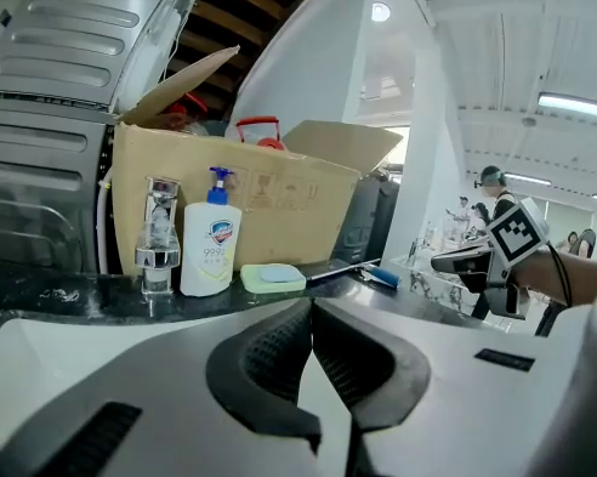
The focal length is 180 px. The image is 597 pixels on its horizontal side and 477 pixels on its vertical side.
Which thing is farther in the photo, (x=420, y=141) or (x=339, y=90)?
(x=420, y=141)

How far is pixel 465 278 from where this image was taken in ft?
0.761

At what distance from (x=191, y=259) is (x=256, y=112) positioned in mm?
1631

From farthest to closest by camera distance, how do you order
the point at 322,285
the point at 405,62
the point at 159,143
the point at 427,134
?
the point at 405,62
the point at 427,134
the point at 322,285
the point at 159,143

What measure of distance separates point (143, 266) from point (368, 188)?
4.142 feet

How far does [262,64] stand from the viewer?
136.8cm

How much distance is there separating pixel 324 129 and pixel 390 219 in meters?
1.215

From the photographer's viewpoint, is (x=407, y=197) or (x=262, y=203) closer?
(x=262, y=203)

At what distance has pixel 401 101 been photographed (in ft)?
6.647

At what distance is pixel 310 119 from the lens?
886mm

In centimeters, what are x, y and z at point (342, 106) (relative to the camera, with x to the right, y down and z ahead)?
(20.8, -62.7, 72.0)

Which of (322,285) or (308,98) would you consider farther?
(308,98)

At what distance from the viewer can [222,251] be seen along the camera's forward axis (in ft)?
0.954

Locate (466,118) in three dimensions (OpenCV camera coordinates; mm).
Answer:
(2823, -1925, 1954)

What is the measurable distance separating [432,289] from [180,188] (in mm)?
1012

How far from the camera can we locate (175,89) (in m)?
0.262

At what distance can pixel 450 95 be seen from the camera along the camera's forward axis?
1.636 meters

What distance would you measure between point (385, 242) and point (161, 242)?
177.8 cm

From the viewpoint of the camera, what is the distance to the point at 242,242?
1.227ft

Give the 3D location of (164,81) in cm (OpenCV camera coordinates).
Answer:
(-20.8, -22.5, 18.1)

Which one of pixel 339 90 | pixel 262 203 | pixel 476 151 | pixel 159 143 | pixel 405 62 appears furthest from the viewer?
pixel 476 151

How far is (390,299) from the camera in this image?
410 millimetres

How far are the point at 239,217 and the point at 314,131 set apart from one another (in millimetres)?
689
